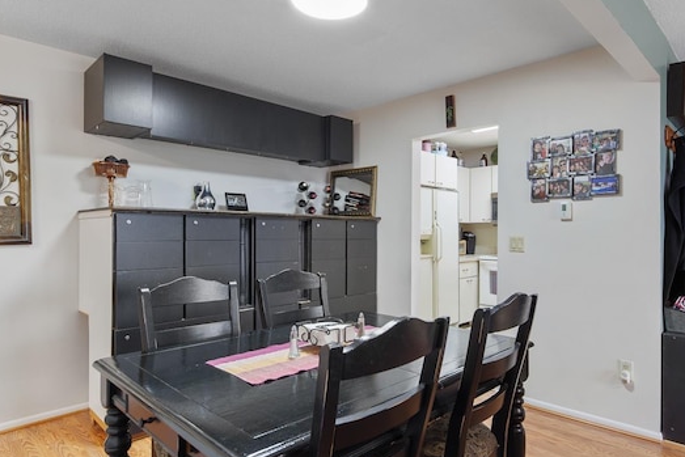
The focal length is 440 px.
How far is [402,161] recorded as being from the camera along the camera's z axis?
386 cm

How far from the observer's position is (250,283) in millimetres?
3269

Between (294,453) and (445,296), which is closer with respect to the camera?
(294,453)

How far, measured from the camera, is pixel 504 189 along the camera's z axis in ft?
10.2

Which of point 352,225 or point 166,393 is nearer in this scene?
point 166,393

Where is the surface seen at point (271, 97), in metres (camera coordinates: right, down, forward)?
(-0.60, -1.12, 3.84)

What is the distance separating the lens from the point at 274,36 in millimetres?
2670

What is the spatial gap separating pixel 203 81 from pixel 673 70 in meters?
3.17

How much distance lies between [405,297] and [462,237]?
2.18 meters

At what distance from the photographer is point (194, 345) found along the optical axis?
72.9 inches

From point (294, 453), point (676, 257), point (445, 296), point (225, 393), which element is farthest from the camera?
point (445, 296)

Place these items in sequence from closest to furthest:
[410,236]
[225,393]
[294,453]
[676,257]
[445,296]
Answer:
[294,453] < [225,393] < [676,257] < [410,236] < [445,296]

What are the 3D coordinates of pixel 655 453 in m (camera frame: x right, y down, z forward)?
(1.70, 1.22, 2.29)

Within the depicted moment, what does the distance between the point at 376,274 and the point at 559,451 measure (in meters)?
2.10

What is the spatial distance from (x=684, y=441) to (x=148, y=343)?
2.80 metres

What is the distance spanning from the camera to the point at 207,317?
299 cm

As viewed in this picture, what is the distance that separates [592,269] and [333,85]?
2.31 metres

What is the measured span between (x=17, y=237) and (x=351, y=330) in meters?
2.33

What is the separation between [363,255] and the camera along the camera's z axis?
3976 mm

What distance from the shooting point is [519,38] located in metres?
2.60

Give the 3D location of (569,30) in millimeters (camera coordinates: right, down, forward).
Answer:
(1306, -1139, 2464)

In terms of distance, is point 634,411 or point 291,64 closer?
point 634,411

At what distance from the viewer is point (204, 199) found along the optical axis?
3446 millimetres
